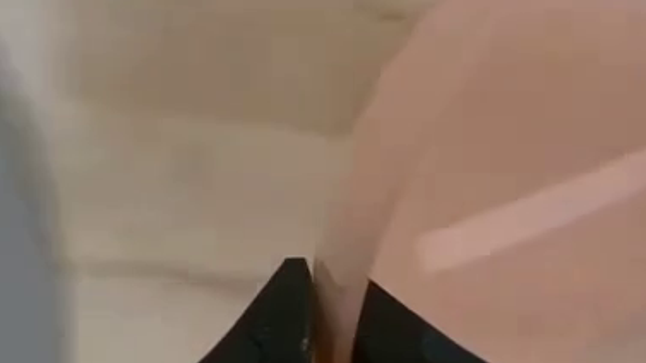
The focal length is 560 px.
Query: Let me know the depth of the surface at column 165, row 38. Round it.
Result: Looks like 14 cm.
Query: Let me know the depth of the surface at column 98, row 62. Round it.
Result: Looks like 14 cm.
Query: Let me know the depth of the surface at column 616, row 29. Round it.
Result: Looks like 16 cm.
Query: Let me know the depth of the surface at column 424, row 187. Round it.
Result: Looks like 16 cm.
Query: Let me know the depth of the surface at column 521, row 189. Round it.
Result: Looks like 17 cm.
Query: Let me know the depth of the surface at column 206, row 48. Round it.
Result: Looks like 15 cm.
